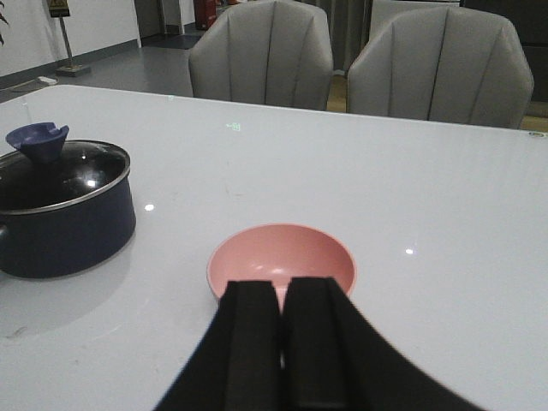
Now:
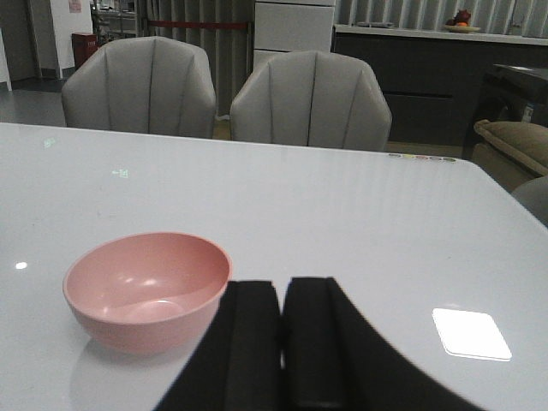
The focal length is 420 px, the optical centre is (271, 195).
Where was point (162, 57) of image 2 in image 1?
[281, 20]
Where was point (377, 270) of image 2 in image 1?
[508, 276]
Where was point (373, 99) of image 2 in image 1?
[513, 63]
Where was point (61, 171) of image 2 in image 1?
[193, 145]
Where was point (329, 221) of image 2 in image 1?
[454, 213]
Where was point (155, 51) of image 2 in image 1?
[274, 14]
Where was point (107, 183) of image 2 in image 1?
[232, 159]
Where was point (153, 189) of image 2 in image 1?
[274, 167]
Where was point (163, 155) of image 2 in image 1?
[282, 129]
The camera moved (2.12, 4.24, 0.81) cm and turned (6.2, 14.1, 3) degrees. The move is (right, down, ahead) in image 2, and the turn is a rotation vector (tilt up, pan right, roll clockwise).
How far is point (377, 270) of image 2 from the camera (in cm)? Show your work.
Match in image 1: (508, 276)
Lens distortion: small
Without the rotation = (508, 276) rotated by (-6.2, -14.1, -3) degrees = (395, 305)
Disparity in y = 305 − 270 = 35 px
Pixels from centre = 305 − 195 = 110 px
Depth = (focal length × move down − pixels from centre × move ahead) / disparity = (420 × 4.24 − 110 × 0.81) / 35 = (1780.8 − 89.1) / 35 = 1691.7 / 35 = 48.3 cm
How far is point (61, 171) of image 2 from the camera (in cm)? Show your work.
Match in image 1: (193, 145)
Lens distortion: small
Without the rotation = (193, 145) rotated by (-6.2, -14.1, -3) degrees = (78, 196)
Disparity in y = 196 − 171 = 25 px
Pixels from centre = 196 − 195 = 1 px
Depth = (focal length × move down − pixels from centre × move ahead) / disparity = (420 × 4.24 − 1 × 0.81) / 25 = (1780.8 − 0.81) / 25 = 1779.99 / 25 = 71.2 cm
